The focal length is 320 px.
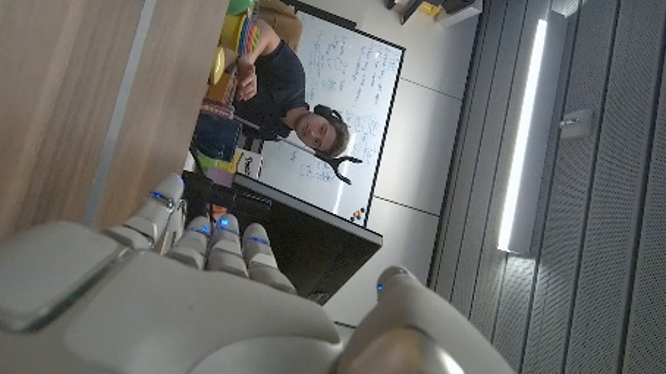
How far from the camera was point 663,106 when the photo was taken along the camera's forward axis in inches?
54.54

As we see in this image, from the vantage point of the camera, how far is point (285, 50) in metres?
1.362

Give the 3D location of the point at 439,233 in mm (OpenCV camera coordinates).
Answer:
(752, 316, 2445)

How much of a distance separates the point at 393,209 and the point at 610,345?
4.258 ft

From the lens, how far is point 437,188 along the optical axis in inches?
97.78

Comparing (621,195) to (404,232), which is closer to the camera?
(621,195)

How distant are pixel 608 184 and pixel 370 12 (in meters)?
1.738

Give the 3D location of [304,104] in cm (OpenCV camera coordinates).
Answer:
(-14.7, -36.5, 156.7)

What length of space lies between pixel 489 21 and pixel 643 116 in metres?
1.391

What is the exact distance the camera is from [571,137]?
1.677 meters

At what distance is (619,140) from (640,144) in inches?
3.21

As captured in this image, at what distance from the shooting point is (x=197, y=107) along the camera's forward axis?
1.559ft

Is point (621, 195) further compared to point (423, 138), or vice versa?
point (423, 138)

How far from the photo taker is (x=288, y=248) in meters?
0.785

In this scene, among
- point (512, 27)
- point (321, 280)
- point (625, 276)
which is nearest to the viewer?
point (321, 280)

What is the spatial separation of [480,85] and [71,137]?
2611mm

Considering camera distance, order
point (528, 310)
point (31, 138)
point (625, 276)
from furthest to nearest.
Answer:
point (528, 310), point (625, 276), point (31, 138)

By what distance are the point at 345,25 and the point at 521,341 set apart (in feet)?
6.265

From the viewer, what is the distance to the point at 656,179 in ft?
4.398

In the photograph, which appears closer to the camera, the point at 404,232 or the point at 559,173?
the point at 559,173

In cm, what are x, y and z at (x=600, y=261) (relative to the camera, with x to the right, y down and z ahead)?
(106.8, 28.1, 143.5)

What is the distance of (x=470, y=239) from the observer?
2148 millimetres

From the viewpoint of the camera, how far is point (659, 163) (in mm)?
1347
